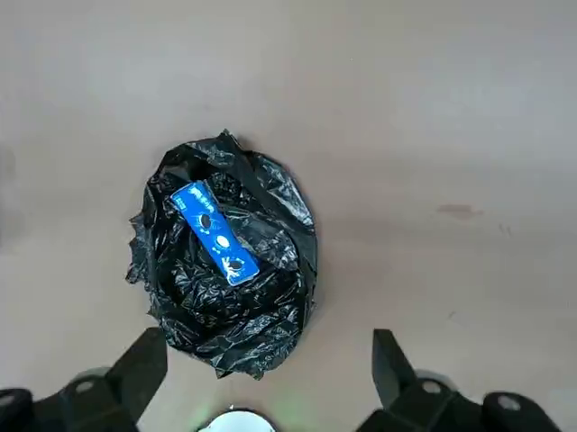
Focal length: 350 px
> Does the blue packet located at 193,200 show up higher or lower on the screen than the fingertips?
The blue packet located at 193,200 is higher in the image.
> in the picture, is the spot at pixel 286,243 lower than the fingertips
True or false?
False.
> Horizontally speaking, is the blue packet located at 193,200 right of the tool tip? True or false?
False
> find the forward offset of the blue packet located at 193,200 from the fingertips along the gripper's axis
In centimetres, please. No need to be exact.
Estimated 38 centimetres.
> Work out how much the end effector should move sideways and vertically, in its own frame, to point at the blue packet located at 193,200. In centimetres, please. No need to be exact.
Move 14 centimetres left and 3 centimetres up.
